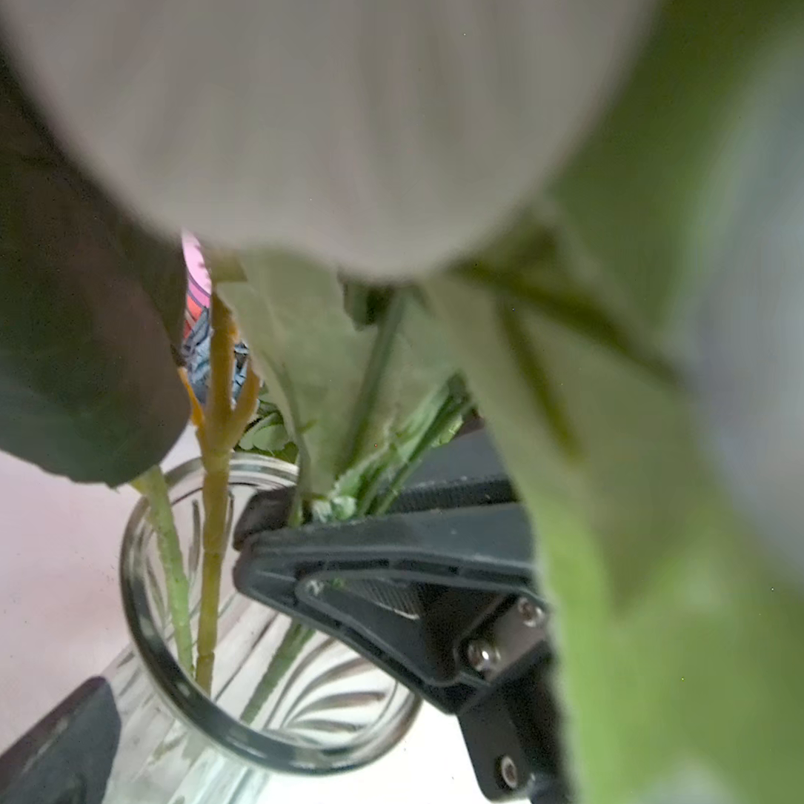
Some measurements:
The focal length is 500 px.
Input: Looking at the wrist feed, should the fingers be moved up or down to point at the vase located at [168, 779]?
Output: down
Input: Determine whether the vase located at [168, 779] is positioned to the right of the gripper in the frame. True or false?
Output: false
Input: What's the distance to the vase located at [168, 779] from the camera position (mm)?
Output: 280
